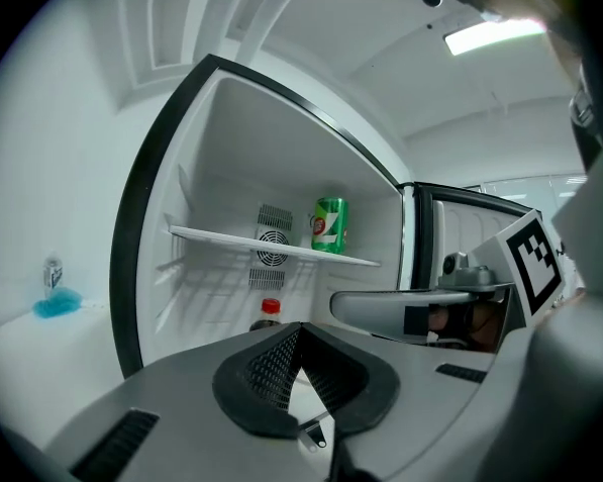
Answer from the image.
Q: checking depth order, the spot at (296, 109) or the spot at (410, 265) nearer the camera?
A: spot at (296, 109)
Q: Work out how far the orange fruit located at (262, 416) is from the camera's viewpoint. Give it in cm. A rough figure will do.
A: No orange fruit in view.
